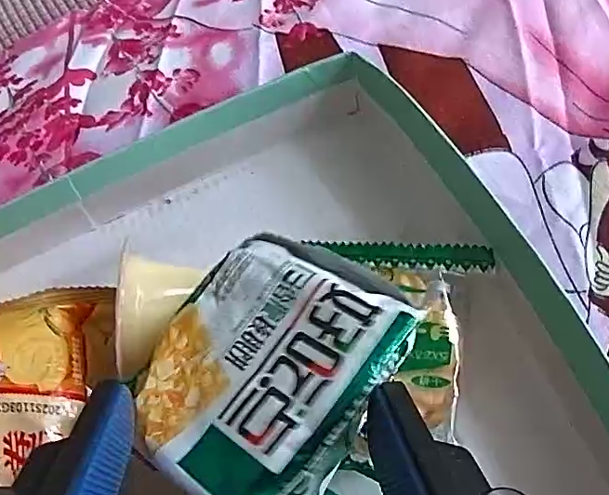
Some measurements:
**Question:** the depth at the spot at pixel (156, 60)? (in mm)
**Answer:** 270

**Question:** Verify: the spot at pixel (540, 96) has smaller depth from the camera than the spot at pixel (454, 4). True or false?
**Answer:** True.

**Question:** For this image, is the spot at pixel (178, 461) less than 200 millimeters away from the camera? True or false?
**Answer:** True.

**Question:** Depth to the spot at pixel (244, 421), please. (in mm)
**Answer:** 116

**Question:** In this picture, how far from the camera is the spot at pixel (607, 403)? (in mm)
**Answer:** 138

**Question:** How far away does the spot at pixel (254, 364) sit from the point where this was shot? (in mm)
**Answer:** 122

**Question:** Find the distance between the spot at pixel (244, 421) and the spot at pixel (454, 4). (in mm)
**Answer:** 233

